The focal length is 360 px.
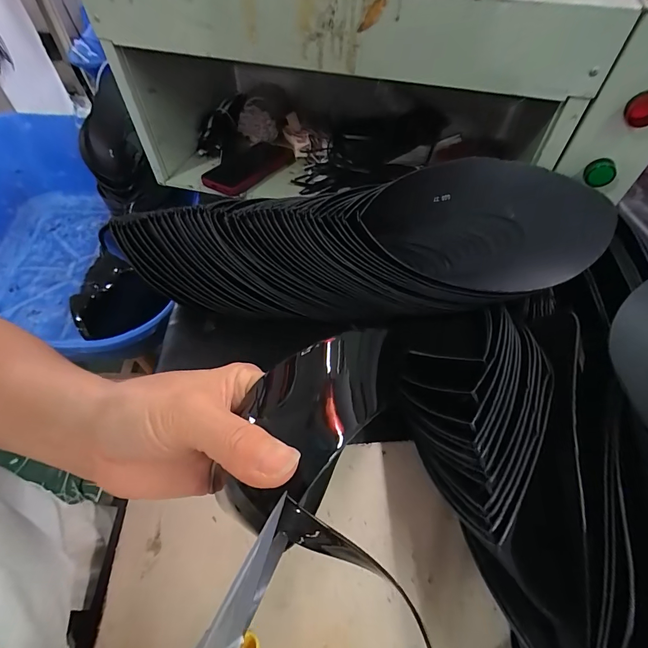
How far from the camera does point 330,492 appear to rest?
31.3 cm

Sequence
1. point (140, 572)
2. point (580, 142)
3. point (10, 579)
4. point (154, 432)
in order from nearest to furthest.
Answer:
point (154, 432), point (10, 579), point (140, 572), point (580, 142)

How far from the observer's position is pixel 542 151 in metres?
0.42

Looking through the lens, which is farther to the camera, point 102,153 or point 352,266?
point 102,153

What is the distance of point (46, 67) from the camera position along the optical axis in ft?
6.40

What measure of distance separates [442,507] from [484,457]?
9.5cm

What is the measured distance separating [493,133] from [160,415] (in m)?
0.78

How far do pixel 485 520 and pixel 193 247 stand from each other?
0.36 meters

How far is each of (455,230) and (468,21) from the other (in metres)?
0.21

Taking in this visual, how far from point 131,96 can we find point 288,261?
391 millimetres

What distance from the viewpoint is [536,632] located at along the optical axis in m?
0.21

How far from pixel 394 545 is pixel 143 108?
0.65 meters

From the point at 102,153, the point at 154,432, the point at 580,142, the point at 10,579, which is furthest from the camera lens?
the point at 102,153

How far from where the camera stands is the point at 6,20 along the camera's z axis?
167.3 centimetres

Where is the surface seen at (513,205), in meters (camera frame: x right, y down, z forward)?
(0.192, -0.120, 0.366)

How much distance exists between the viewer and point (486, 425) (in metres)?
0.26

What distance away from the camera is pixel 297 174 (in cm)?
64.0

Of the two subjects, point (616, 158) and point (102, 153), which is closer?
point (616, 158)

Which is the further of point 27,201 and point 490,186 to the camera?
point 27,201

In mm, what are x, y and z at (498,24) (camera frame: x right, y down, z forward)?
(175, -301, 363)

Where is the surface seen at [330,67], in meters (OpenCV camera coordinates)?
(0.008, -0.293, 0.413)

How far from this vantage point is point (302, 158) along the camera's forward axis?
64.4 centimetres

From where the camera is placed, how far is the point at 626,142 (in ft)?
1.25
